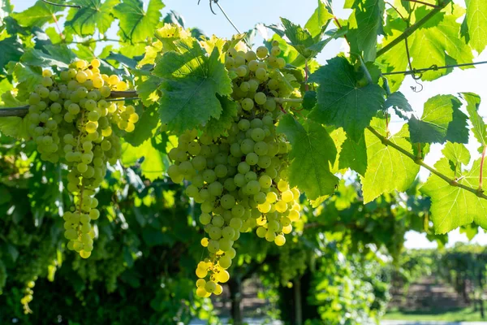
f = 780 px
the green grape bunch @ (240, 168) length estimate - 27.0 cm.
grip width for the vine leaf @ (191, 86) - 9.5 cm.
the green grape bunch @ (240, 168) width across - 14.5 cm.
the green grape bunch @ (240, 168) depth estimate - 81.7 cm.
